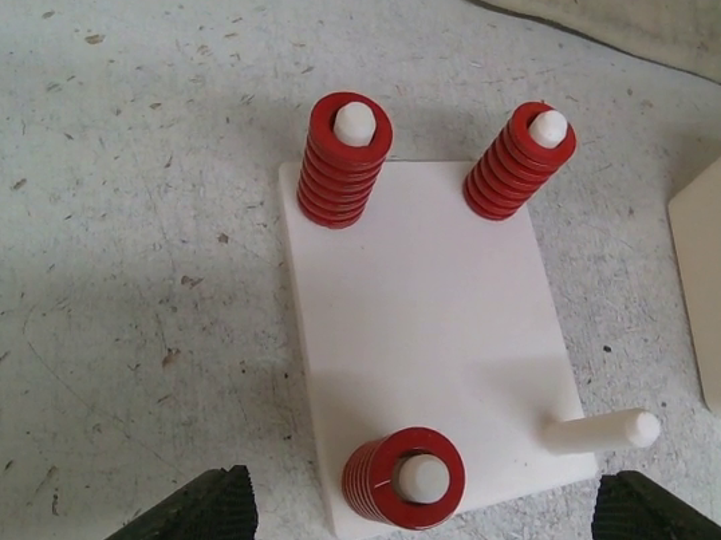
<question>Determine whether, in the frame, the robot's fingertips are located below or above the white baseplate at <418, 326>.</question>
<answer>Below.</answer>
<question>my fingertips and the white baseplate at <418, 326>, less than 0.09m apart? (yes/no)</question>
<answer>No.</answer>
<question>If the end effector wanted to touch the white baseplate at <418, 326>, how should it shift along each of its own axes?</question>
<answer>Left: 0.006m / down: 0.030m / forward: 0.132m.</answer>
